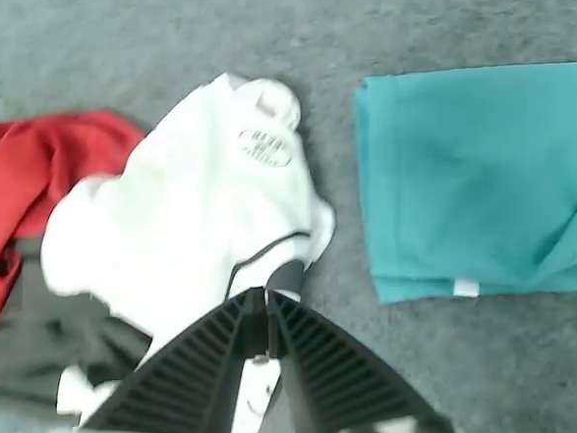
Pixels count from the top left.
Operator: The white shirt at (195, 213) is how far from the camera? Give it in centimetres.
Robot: 22.7
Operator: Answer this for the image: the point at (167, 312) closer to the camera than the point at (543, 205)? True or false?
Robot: true
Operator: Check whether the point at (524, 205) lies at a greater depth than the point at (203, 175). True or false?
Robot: true
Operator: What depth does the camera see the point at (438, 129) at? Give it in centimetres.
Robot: 28.5
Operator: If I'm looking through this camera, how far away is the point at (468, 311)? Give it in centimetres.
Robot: 27.6
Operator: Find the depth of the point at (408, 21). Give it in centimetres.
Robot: 30.0
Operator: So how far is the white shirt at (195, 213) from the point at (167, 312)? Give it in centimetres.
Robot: 5.3
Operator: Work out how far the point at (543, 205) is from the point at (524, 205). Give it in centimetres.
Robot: 1.1
